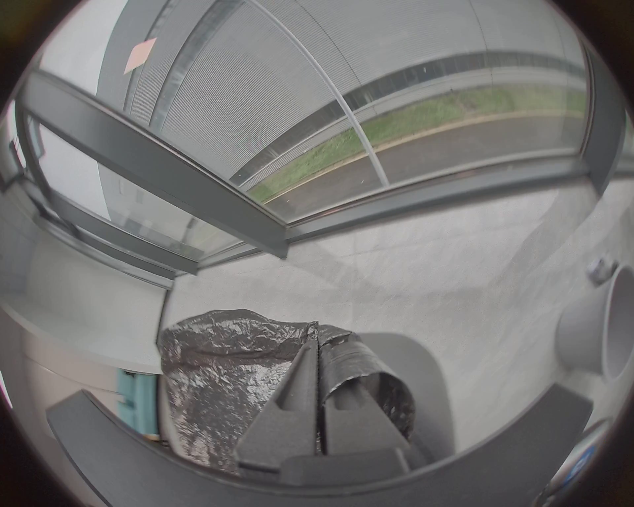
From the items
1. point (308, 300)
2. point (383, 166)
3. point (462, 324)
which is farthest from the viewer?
point (308, 300)

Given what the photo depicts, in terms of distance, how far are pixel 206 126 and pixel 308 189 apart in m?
0.379

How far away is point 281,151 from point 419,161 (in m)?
0.417

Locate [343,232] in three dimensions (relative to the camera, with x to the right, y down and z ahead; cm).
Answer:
(10.7, -8.6, 66.6)

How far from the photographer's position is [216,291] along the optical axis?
108.4 centimetres

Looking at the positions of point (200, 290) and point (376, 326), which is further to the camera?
point (200, 290)

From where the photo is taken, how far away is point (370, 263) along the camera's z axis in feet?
1.838

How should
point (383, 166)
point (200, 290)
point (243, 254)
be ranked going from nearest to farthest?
point (383, 166)
point (243, 254)
point (200, 290)

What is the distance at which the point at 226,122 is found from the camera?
0.339m

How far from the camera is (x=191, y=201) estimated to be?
39.0cm

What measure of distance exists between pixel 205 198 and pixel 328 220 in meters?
0.447

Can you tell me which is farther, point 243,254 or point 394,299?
point 243,254

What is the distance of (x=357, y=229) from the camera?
2.081ft

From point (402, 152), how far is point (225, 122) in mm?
494

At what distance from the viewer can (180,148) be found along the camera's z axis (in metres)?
0.379

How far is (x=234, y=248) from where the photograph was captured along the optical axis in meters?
1.015

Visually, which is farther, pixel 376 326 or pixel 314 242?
pixel 314 242

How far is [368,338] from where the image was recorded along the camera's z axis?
477 mm

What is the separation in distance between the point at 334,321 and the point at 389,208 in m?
0.429

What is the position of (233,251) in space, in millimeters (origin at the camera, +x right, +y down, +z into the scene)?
(-523, -24, 1016)

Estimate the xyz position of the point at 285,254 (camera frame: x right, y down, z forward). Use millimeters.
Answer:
(-143, 1, 786)

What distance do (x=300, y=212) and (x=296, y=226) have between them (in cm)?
9.0

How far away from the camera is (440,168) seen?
444 millimetres
